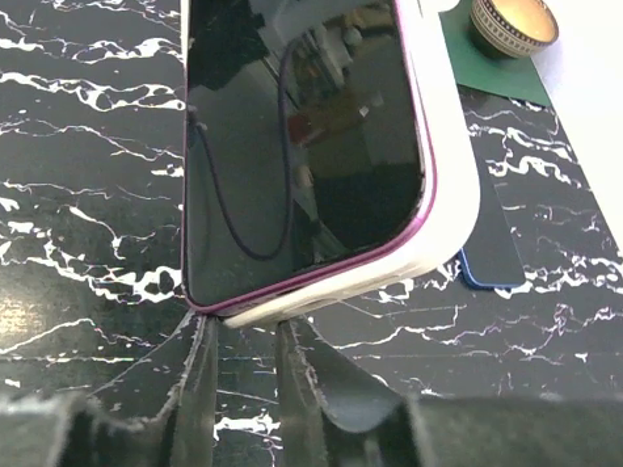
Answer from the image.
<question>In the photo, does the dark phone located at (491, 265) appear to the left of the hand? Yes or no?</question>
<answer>No.</answer>
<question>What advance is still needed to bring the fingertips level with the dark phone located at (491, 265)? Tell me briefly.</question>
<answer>The approach-axis offset between the TCP and the dark phone located at (491, 265) is 8.0 inches.</answer>
